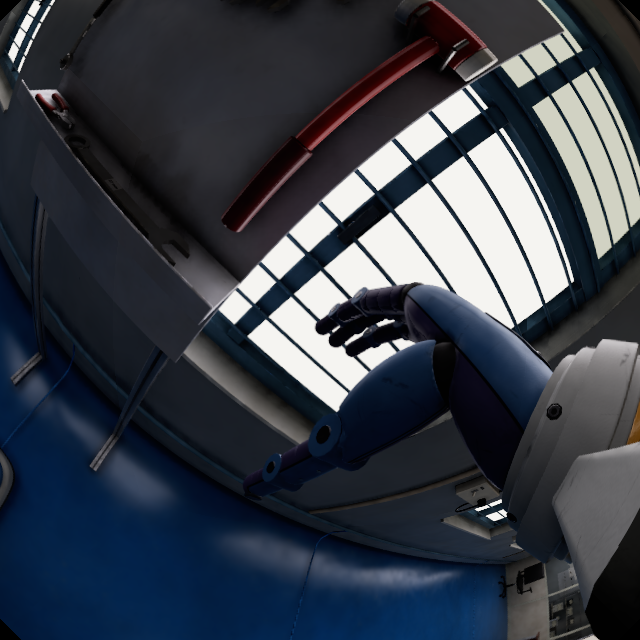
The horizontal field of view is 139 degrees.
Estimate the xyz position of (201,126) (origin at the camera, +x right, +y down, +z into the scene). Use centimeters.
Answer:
(-15.0, -24.4, 24.7)

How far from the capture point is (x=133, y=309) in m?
0.423

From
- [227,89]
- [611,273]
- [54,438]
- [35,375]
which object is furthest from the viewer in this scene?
[35,375]

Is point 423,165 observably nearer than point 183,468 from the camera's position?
Yes

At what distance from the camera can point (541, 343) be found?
1.762ft

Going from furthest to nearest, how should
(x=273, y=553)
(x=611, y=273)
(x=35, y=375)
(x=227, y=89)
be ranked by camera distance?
(x=273, y=553) → (x=35, y=375) → (x=611, y=273) → (x=227, y=89)

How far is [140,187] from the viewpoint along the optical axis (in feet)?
0.946

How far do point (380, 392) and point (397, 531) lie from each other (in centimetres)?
182.4

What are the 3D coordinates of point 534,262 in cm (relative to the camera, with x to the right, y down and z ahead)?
(55.0, -14.7, 50.9)

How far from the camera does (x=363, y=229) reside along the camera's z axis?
51.8cm

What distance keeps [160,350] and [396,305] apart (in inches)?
20.62

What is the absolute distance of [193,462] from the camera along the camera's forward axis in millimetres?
1107

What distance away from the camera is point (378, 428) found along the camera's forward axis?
8.5 centimetres

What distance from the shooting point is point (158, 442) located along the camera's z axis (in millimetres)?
1080

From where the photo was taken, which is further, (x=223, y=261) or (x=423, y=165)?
(x=423, y=165)

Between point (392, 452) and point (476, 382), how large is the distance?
0.817 meters

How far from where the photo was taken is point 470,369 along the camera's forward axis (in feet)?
0.224

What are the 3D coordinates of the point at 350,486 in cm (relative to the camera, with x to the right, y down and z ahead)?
(12.4, 67.8, 92.3)

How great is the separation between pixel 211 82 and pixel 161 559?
1.590 metres

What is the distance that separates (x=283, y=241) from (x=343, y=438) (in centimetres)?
57.6

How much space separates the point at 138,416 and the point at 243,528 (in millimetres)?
829

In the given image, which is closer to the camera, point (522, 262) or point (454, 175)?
point (454, 175)

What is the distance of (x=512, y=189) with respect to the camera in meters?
0.439
